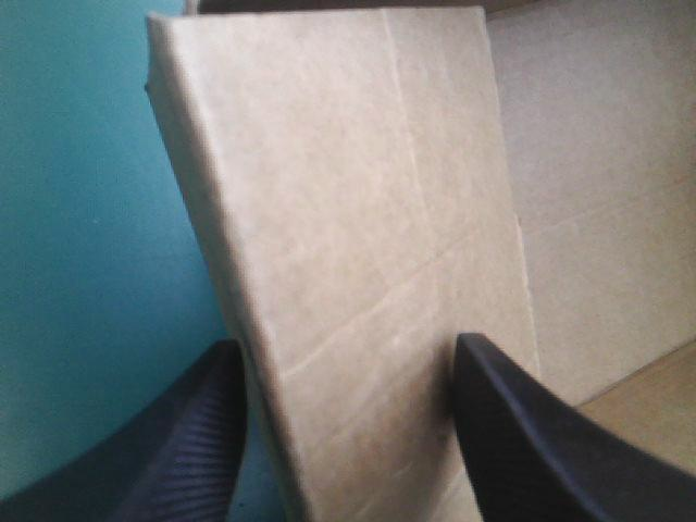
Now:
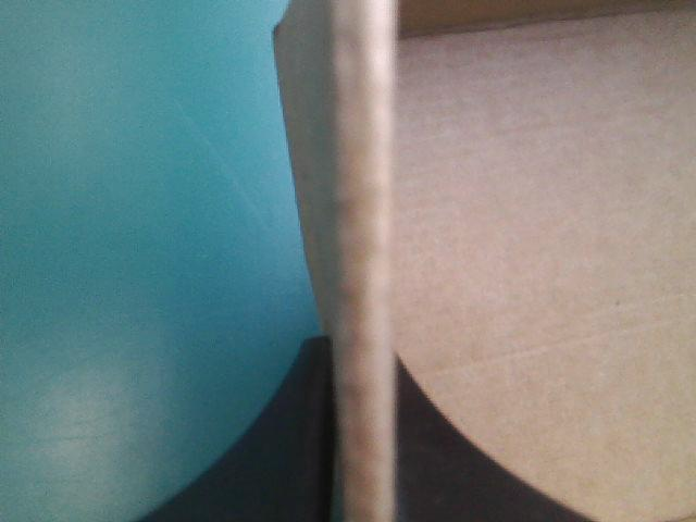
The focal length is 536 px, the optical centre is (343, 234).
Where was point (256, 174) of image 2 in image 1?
[147, 144]
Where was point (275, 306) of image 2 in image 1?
[172, 266]
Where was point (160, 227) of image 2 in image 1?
[49, 196]
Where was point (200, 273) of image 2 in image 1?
[93, 239]
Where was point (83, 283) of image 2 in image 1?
out of view
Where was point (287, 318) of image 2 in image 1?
[184, 277]
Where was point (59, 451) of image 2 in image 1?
out of view
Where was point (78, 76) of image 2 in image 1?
out of view
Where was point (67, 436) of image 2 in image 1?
out of view
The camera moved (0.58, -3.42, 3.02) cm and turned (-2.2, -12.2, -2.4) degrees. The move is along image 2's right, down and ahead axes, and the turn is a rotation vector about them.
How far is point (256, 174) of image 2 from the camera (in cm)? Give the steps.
Match in image 1: (147, 144)
Lens distortion: small
Corrected for the turn = (147, 144) rotated by (2.2, 12.2, 2.4) degrees = (272, 122)
Disparity in y = 122 − 174 = -52 px
Pixels from centre = 122 − 234 = -112 px
Depth = (focal length × move down − pixels from centre × move ahead) ÷ disparity = (536 × (-3.42) − (-112) × 3.02) ÷ (-52) = (-1833.12 − (-338.24)) ÷ (-52) = -1494.88 ÷ (-52) = 28.7 cm
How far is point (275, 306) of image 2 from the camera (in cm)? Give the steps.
Match in image 1: (172, 266)
Lens distortion: small
Corrected for the turn = (172, 266) rotated by (2.2, 12.2, 2.4) degrees = (291, 240)
Disparity in y = 240 − 306 = -66 px
Pixels from centre = 240 − 234 = 6 px
Depth = (focal length × move down − pixels from centre × move ahead) ÷ disparity = (536 × (-3.42) − 6 × 3.02) ÷ (-66) = (-1833.12 − 18.12) ÷ (-66) = -1851.24 ÷ (-66) = 28.0 cm
